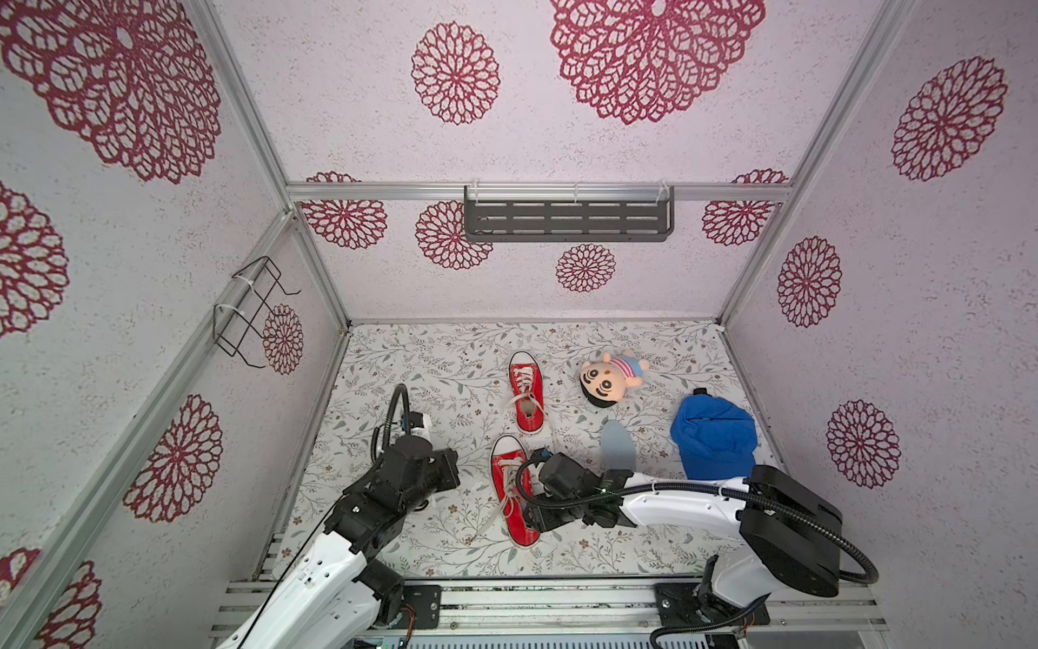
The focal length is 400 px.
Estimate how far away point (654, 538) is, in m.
0.840
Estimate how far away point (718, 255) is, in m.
1.117
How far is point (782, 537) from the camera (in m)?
0.432
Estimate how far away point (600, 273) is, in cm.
116.7
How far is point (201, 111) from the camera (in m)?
0.713
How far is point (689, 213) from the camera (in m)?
1.016
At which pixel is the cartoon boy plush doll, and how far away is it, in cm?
(604, 382), 98.7 cm
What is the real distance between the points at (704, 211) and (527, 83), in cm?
53.2
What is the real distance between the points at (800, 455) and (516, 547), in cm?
71.2
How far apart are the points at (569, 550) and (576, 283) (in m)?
0.721
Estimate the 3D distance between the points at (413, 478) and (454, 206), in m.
0.685
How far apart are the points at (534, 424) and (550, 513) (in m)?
0.245
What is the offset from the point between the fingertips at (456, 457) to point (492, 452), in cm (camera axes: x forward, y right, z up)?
12.9, 6.3, -1.9
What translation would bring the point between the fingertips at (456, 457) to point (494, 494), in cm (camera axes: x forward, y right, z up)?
8.5, 7.1, -10.0
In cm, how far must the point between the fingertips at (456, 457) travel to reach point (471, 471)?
15.2
